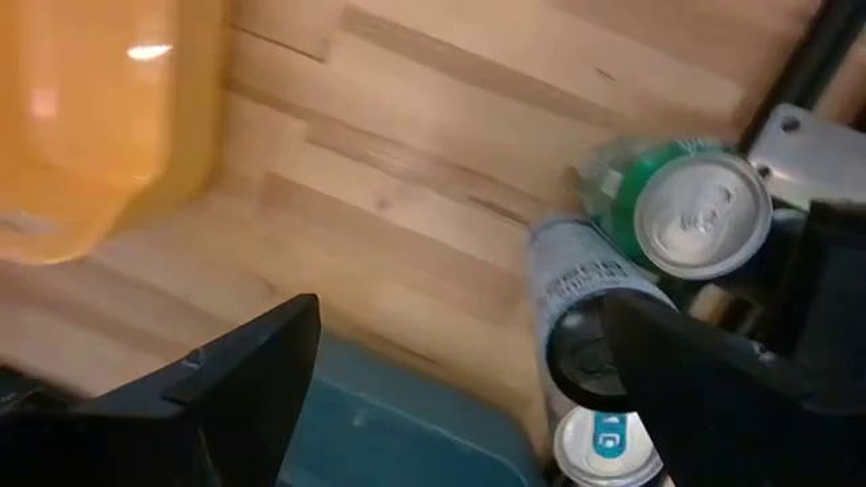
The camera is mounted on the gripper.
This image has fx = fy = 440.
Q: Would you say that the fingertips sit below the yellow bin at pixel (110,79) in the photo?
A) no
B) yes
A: B
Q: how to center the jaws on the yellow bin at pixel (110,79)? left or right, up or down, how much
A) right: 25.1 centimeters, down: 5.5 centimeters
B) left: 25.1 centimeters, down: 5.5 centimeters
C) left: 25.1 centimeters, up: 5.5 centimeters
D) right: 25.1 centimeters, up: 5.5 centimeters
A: C
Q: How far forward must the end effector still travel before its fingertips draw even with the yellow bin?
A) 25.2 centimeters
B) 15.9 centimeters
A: A
